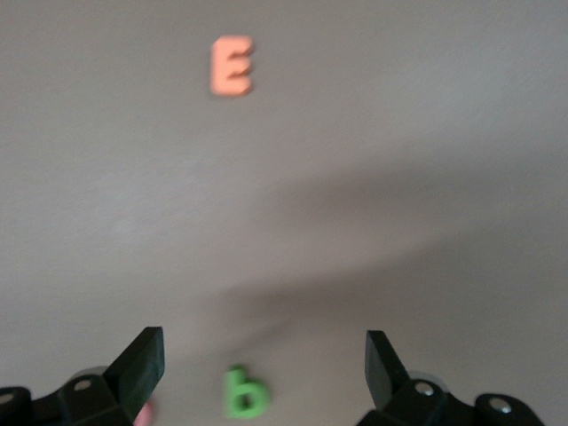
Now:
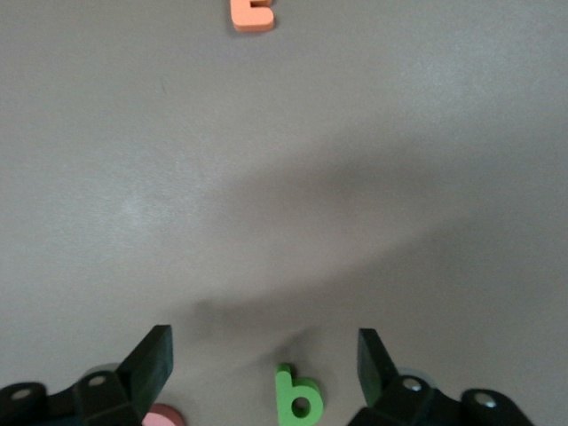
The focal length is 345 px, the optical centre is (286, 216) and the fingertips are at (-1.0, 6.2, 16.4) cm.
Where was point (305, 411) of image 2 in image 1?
[250, 406]
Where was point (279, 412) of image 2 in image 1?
[224, 405]
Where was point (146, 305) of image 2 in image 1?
[132, 305]
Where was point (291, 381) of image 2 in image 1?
[241, 378]
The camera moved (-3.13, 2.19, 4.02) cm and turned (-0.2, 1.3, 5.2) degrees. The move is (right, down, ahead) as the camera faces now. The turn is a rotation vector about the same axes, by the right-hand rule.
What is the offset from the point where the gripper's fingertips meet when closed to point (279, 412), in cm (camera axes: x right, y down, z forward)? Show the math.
Same point in image 1: (224, 405)
Lens distortion: small
Corrected for the turn = (224, 405) rotated by (0.2, -1.3, -5.2) degrees = (233, 409)
Parallax in x = 233 - 279 = -46 px
Pixels from centre = 233 - 286 = -53 px
Depth = (focal length · move right - pixels from centre · move ahead) / parallax = (345 · (-3.13) - (-53) · 4.02) / (-46) = (-1079.85 - (-213.06)) / (-46) = -866.79 / (-46) = 18.8 cm
Right of the camera = (x - centre x) · depth / focal length = (279 - 286) · 18.8 / 345 = -0.4 cm
Down from the camera = (y - centre y) · depth / focal length = (412 - 216) · 18.8 / 345 = 10.7 cm
Offset = (right, down, depth) - fingertips = (-0.4, 10.7, 18.8) - (-1.0, 6.2, 16.4) = (0.6, 4.5, 2.4) cm
Between the fingers? no
